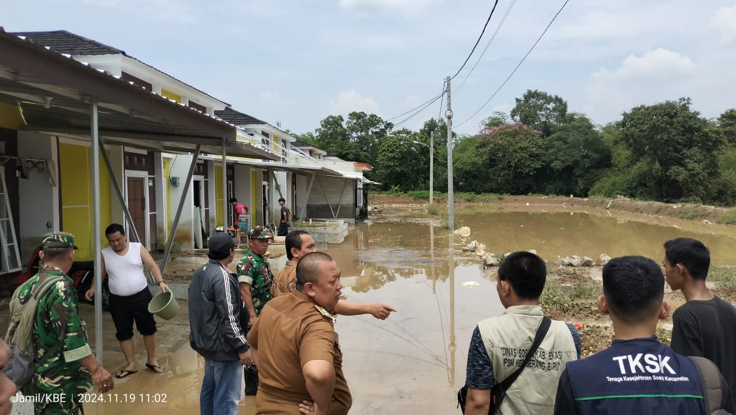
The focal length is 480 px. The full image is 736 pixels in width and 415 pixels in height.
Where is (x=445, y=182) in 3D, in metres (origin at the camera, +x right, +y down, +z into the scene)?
(7.80, -2.47, 48.84)

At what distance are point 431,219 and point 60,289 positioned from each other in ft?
82.0

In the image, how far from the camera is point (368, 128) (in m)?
56.5

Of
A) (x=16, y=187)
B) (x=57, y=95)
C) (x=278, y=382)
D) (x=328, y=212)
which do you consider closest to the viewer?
(x=278, y=382)

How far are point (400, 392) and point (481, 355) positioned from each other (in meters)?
2.86

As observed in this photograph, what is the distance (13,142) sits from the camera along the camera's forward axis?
6449 millimetres

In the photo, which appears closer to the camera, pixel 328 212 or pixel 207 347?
pixel 207 347

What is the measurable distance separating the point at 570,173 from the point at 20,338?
49458mm

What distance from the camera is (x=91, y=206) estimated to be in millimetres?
7977

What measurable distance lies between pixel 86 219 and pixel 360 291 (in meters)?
4.88

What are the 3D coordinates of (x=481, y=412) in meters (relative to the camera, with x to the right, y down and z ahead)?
(0.48, 0.87, 2.07)

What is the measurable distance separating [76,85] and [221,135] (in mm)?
2841

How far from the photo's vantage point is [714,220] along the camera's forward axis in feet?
89.1

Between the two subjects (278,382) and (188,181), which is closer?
(278,382)

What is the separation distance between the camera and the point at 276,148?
2228 cm

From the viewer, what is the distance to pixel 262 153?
8.46m

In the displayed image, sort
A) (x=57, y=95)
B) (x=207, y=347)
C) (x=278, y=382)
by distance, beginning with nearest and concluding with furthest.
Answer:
(x=278, y=382)
(x=207, y=347)
(x=57, y=95)

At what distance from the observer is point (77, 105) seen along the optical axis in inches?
179

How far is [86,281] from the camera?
6352 mm

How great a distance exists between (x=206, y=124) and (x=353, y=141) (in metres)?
50.1

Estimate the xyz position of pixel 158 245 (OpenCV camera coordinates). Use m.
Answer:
(-4.79, 0.87, 11.09)

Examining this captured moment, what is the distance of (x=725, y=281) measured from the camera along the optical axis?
9.46 meters
